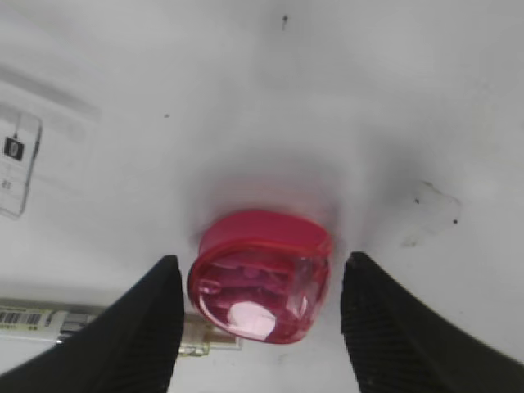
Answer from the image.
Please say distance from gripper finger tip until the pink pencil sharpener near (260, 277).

Roughly 0.6 cm.

